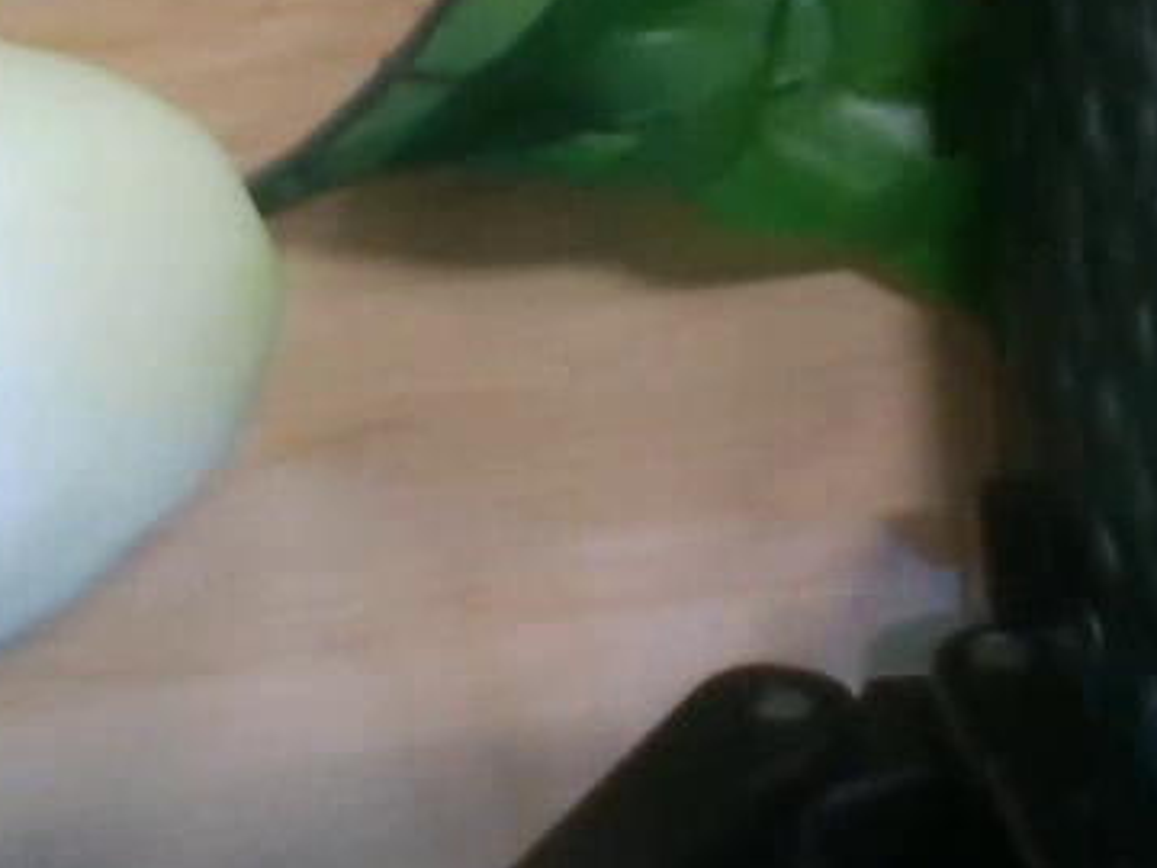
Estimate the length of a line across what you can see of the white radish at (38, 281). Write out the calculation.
True size ≈ 5.2 cm
Edge pixels: (38, 49), (38, 622)
Apparent size = 622 − 49 = 573 px
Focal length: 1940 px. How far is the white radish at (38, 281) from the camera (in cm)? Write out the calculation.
Distance = focal length × true size / apparent size = 1940 × 5.2 / 573 = 17.6 cm
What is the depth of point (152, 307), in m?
0.172
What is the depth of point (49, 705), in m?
0.202
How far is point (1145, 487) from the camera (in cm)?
17.7
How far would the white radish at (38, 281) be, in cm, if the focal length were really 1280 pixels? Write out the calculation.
Distance = focal length × true size / apparent size = 1280 × 5.2 / 573 = 11.6 cm
